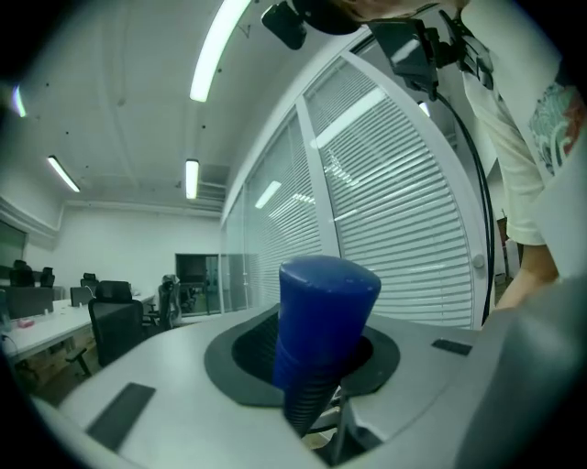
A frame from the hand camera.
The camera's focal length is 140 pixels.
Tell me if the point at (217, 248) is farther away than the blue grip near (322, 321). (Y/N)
Y
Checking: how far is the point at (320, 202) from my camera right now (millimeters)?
632 mm
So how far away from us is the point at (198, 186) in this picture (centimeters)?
302.8 cm
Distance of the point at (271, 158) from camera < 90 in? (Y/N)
Y
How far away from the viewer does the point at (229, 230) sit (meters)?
2.532 m
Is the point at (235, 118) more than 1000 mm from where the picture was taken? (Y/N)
Y
